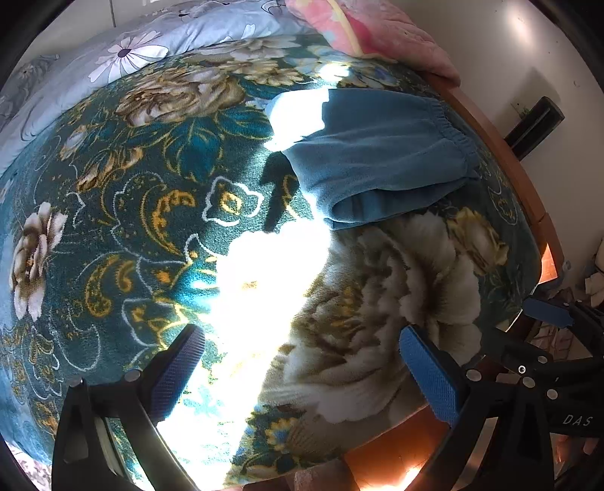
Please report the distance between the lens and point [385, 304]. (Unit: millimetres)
About 169 millimetres
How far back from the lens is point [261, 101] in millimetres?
About 228 millimetres
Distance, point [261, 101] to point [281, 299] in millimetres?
About 230 millimetres
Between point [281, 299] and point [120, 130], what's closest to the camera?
Point [281, 299]
